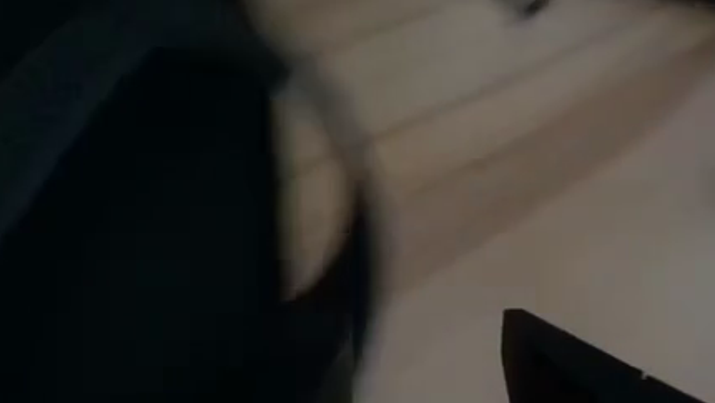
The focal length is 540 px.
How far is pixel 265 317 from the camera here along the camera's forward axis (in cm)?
14.8

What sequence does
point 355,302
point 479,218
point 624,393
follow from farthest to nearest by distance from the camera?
point 479,218
point 355,302
point 624,393

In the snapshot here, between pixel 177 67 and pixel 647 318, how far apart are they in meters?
0.179

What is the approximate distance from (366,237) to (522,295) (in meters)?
0.056

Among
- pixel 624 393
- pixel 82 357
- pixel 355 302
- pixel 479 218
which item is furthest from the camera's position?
pixel 479 218

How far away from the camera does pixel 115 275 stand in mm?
141

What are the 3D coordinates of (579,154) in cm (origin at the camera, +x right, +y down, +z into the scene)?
(8.7, -1.8, 21.0)

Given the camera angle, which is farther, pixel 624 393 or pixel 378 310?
pixel 378 310

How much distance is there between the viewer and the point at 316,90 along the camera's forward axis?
0.189 metres

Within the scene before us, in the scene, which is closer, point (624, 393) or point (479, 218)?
point (624, 393)

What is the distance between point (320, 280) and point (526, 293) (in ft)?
0.229

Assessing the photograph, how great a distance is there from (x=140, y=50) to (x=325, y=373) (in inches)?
5.00

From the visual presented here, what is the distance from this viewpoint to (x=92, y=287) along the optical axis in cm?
13.8

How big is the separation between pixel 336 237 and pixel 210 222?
0.124 ft

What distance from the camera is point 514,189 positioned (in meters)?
0.193

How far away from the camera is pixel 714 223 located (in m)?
0.213

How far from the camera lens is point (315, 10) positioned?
0.205 m

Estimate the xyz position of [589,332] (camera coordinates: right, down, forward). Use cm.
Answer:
(7.9, 4.4, 17.6)

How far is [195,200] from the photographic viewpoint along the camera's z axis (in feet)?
0.513

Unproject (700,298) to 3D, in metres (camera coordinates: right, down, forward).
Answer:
(0.130, 0.037, 0.195)

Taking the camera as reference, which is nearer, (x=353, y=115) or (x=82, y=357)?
(x=82, y=357)

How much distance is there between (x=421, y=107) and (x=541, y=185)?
0.173 feet

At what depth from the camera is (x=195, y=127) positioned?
0.165 metres
